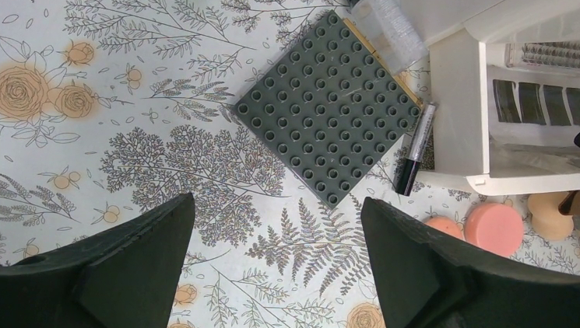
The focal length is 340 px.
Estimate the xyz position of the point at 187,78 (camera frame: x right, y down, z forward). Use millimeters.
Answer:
(-88, -73, 283)

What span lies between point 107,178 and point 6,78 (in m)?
0.109

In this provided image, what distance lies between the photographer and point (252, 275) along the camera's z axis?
302 mm

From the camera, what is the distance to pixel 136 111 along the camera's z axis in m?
0.276

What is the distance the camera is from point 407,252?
0.098m

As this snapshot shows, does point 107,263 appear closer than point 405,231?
Yes

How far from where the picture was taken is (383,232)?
12.2 centimetres

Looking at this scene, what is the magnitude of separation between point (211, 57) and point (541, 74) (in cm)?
32.1

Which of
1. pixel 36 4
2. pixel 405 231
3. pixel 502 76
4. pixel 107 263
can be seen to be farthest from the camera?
pixel 502 76

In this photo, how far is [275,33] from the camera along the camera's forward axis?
296mm

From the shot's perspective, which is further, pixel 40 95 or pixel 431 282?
pixel 40 95

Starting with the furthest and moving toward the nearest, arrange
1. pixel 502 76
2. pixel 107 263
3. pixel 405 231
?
1. pixel 502 76
2. pixel 405 231
3. pixel 107 263

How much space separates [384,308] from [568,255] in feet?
1.215

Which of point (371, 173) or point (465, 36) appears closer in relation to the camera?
point (465, 36)

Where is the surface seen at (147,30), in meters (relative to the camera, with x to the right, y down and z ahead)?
(-0.119, -0.112, 0.275)

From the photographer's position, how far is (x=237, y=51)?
29.0cm

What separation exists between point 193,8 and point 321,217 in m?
0.216

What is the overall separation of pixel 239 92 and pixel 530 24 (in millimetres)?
215

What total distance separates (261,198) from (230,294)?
3.59 inches

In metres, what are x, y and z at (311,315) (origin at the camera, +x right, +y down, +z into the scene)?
(0.020, 0.143, 0.314)

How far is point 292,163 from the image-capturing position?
0.956ft

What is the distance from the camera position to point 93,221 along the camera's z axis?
27.3 centimetres

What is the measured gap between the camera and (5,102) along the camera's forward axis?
0.841ft
